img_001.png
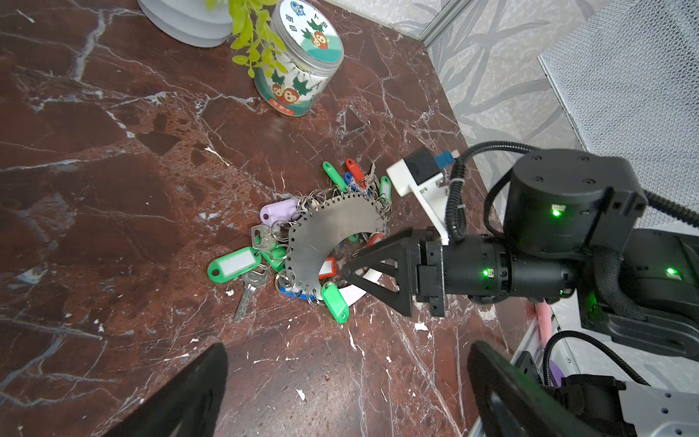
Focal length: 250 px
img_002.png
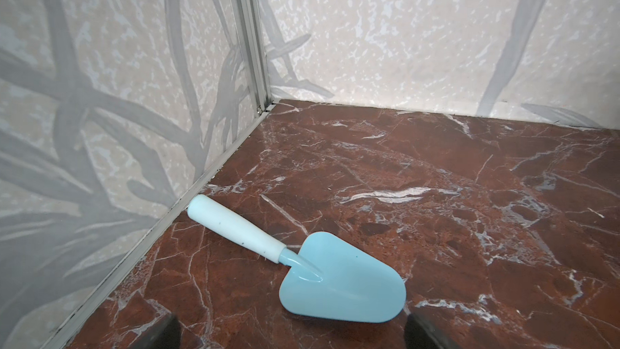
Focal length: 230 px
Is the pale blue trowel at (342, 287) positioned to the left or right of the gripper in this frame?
Right.

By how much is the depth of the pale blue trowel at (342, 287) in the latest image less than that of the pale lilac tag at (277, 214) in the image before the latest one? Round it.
9 cm.

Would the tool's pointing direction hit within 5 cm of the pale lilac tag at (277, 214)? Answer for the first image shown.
No.

